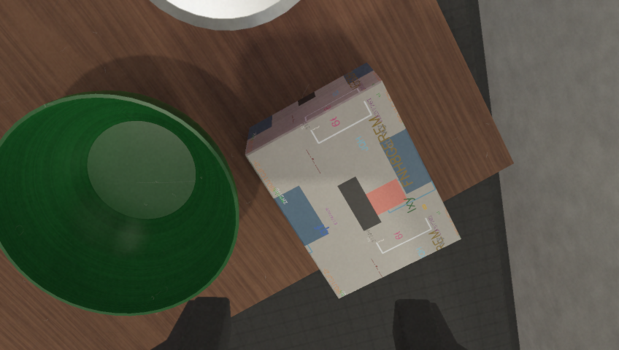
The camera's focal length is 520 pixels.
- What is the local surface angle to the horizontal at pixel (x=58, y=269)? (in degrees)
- 76 deg
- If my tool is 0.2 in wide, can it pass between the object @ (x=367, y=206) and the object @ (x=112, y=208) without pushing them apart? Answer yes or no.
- yes
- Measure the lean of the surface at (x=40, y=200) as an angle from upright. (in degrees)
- 30 deg
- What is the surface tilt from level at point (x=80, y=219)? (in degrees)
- 52 deg
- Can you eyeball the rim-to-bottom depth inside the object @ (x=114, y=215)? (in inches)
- 2.1 in
